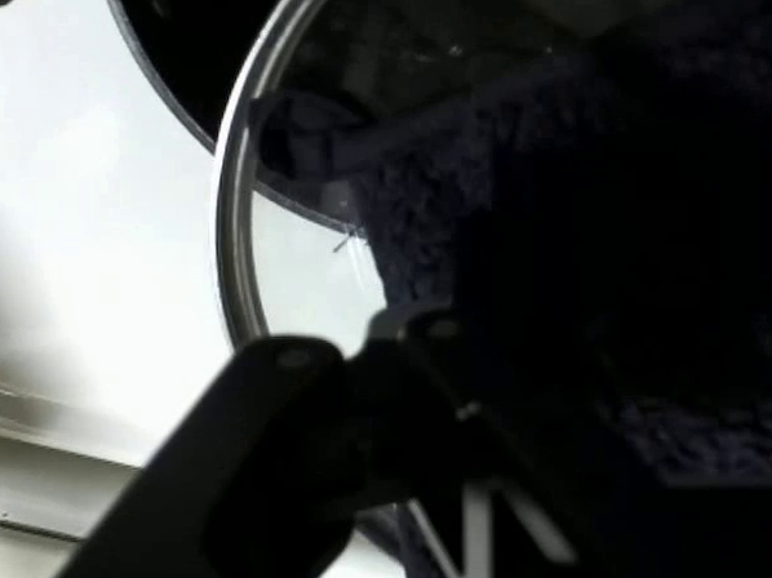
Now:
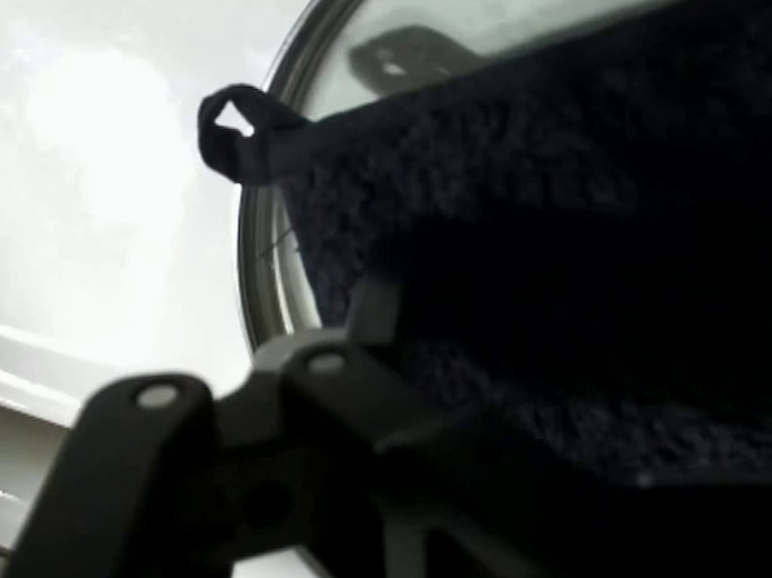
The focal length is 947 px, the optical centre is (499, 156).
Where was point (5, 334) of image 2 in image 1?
[100, 416]
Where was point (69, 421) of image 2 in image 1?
[138, 464]
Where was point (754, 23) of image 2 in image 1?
moved
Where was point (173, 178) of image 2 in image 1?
[219, 328]
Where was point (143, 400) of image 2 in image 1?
on the gripper
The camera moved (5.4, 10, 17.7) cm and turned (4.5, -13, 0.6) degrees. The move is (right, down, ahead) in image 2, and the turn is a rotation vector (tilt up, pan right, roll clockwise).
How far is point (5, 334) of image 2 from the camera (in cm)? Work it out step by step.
Match in image 1: (100, 416)
Lens distortion: small
Corrected for the turn = (100, 416) rotated by (-4.5, 13, -0.6) degrees = (331, 481)
Disparity in x = 331 - 5 = 326 px
Pixels from centre = 331 - 499 = -168 px
Depth = (focal length * move right - pixels from centre * move ahead) / disparity = (947 * 5.4 - (-168) * 17.7) / 326 = (5113.8 - (-2973.6)) / 326 = 8087.4 / 326 = 24.8 cm
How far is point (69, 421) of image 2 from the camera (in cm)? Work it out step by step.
Match in image 1: (138, 464)
Lens distortion: small
Corrected for the turn = (138, 464) rotated by (-4.5, 13, -0.6) degrees = (365, 531)
Disparity in x = 365 - 69 = 296 px
Pixels from centre = 365 - 499 = -134 px
Depth = (focal length * move right - pixels from centre * move ahead) / disparity = (947 * 5.4 - (-134) * 17.7) / 296 = (5113.8 - (-2371.8)) / 296 = 7485.6 / 296 = 25.3 cm
